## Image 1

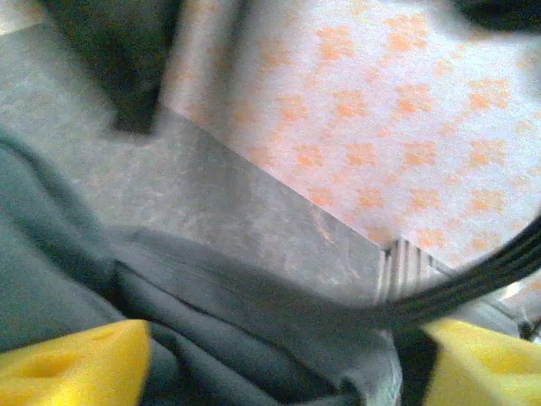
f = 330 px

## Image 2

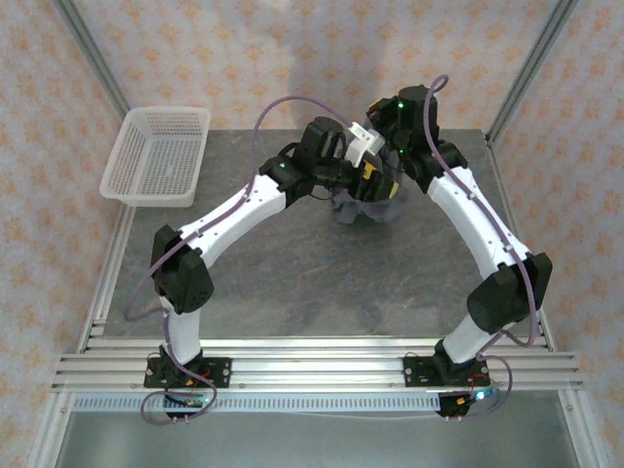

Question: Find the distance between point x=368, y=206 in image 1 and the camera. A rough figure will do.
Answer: 639 mm

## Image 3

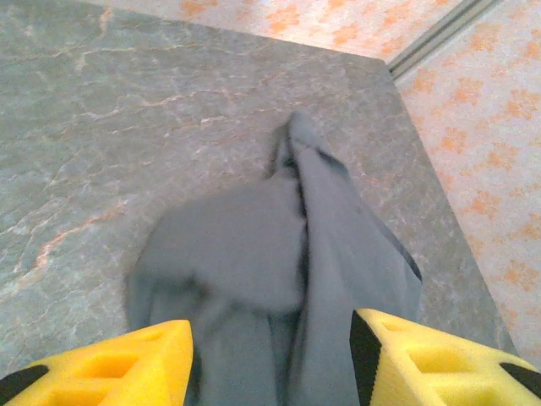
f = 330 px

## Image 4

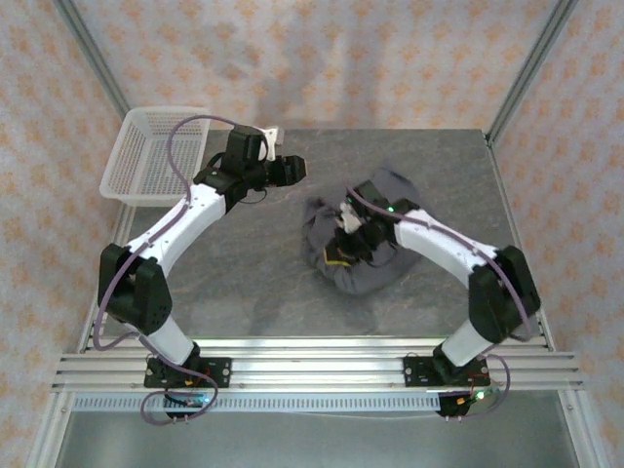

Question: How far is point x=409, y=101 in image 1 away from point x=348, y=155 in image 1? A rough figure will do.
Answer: 132 mm

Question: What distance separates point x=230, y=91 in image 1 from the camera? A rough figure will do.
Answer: 581 mm

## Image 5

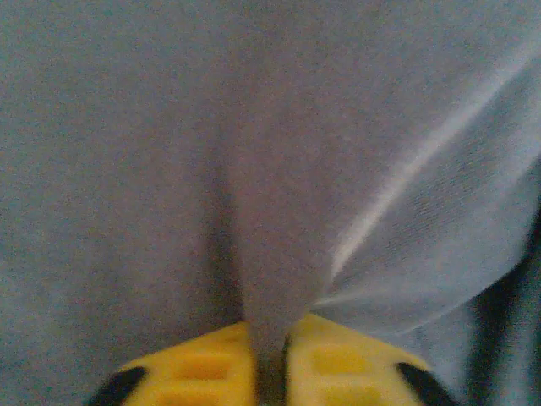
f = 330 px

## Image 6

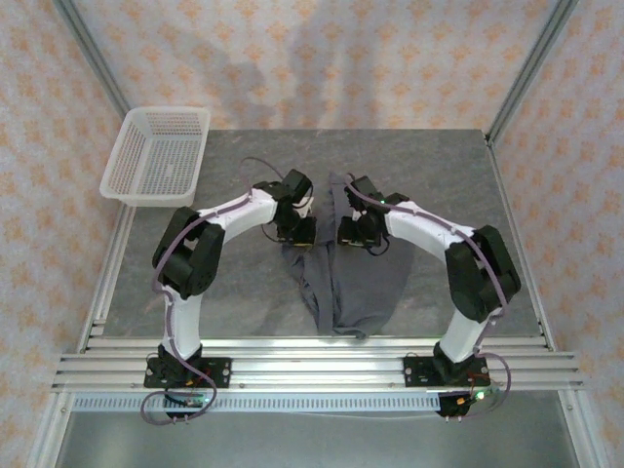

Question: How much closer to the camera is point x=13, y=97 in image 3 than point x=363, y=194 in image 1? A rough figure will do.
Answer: 330 mm

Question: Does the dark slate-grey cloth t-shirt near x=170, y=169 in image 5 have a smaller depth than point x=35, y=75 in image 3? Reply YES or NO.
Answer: YES

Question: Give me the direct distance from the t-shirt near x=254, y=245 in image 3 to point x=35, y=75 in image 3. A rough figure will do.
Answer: 266 mm

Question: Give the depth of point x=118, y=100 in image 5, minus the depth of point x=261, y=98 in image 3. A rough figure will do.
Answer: -377 mm

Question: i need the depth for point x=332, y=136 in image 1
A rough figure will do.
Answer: 572 mm

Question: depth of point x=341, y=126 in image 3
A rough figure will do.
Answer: 538 mm

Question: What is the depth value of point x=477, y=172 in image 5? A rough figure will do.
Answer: 100 mm

